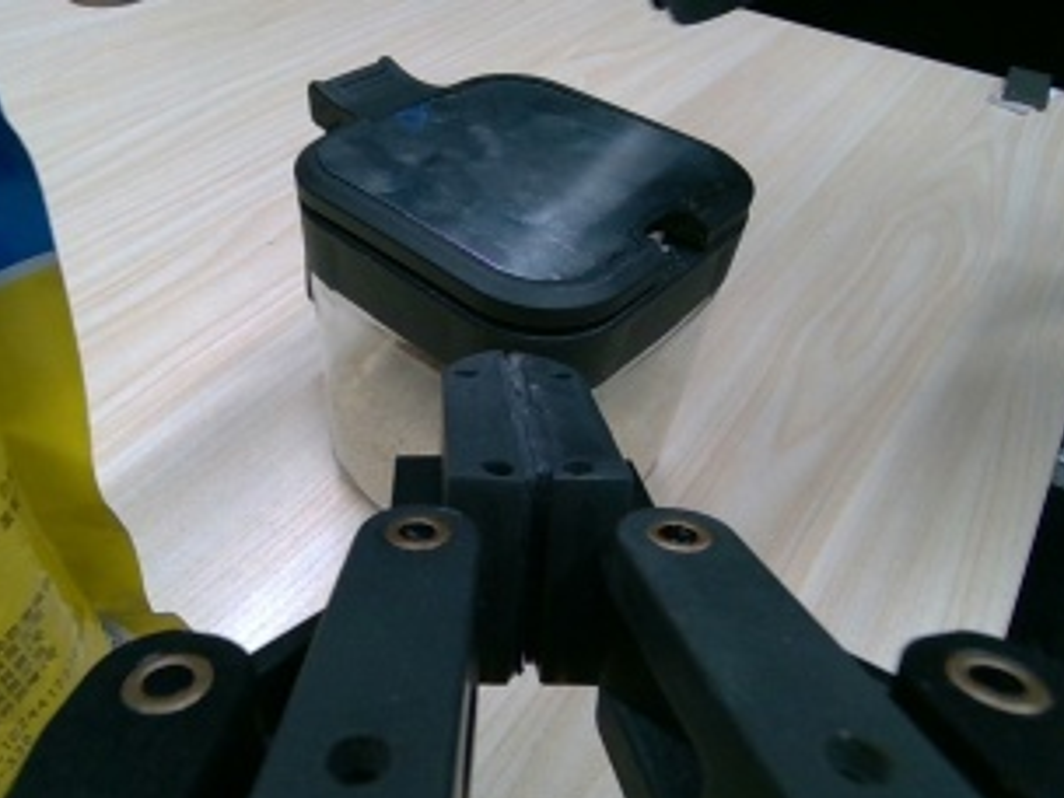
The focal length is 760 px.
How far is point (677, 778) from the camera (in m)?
0.069
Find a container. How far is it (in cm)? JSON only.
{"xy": [523, 218], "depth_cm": 13.3}
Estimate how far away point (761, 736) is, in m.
0.051
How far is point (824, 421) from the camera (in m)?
0.228
